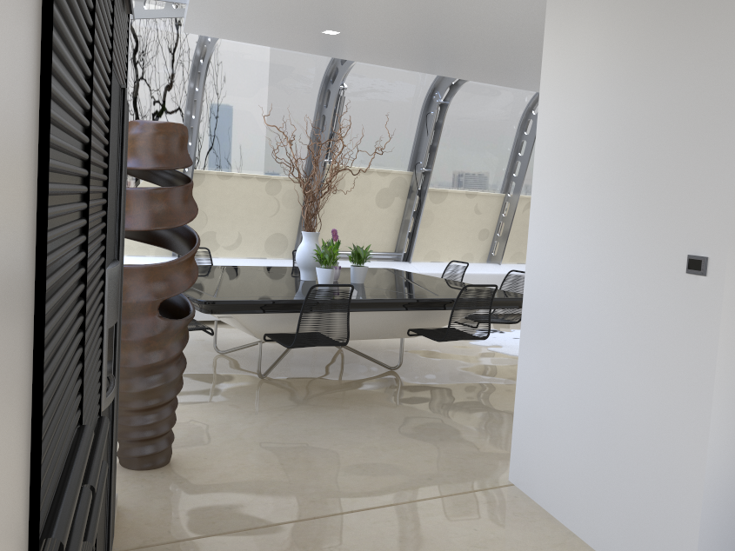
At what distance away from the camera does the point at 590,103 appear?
360 cm

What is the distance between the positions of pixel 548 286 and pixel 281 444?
6.17 feet

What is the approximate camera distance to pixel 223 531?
3.41 m

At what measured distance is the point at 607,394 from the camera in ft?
11.1

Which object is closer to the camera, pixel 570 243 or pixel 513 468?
pixel 570 243

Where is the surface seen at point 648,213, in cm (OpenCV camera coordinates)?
(115, -25, 315)

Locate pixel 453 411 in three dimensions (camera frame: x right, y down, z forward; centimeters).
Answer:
(63, 100, 565)

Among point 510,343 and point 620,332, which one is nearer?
point 620,332

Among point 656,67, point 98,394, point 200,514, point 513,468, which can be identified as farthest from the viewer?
point 513,468

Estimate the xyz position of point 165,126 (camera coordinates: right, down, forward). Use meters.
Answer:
(-1.02, -0.76, 3.92)

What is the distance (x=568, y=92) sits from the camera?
12.4 ft

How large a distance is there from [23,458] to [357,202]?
899cm

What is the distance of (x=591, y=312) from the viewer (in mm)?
3532

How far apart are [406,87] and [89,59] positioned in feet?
27.3

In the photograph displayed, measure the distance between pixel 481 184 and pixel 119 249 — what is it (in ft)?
28.3

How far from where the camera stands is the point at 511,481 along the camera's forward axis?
4233 mm

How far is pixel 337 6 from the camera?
565 centimetres

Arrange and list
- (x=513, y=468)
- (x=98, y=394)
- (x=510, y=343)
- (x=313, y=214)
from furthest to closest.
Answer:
1. (x=510, y=343)
2. (x=313, y=214)
3. (x=513, y=468)
4. (x=98, y=394)

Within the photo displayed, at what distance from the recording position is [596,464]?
3.45 meters

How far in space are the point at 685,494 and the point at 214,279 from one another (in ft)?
14.6

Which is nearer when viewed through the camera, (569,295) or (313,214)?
(569,295)

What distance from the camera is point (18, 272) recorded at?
0.80m

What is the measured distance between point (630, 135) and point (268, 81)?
606 cm
